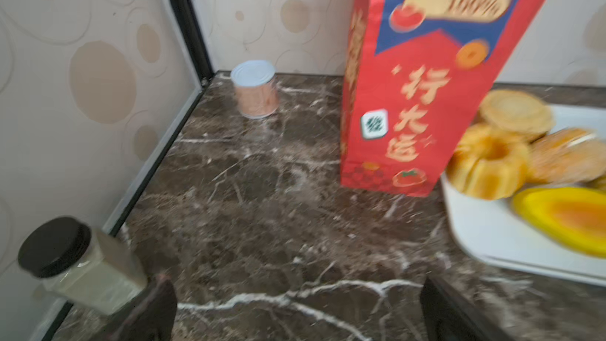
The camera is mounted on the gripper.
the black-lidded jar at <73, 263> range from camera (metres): 0.19
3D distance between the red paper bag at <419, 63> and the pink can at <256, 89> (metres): 0.25
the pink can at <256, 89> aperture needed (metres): 0.07
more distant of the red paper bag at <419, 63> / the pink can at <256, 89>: pink can
